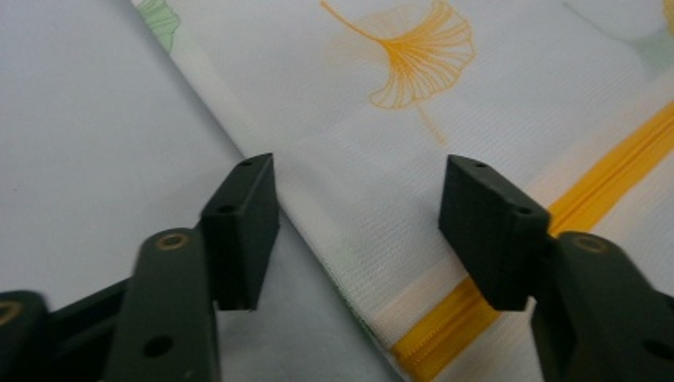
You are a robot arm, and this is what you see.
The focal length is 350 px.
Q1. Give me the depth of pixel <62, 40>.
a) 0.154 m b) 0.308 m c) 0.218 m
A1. a)

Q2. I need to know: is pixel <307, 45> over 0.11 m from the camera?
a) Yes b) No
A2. a)

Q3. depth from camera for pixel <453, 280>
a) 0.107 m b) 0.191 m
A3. a)

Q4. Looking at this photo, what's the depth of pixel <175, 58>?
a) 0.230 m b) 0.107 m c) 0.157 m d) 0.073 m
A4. c)

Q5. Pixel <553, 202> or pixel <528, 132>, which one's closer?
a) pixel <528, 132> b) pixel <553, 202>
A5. b)

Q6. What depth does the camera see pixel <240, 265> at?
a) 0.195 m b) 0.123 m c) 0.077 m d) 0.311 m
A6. c)

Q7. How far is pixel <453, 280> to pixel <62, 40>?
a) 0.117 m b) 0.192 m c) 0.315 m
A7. b)

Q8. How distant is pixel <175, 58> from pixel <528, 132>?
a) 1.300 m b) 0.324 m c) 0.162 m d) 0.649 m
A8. c)

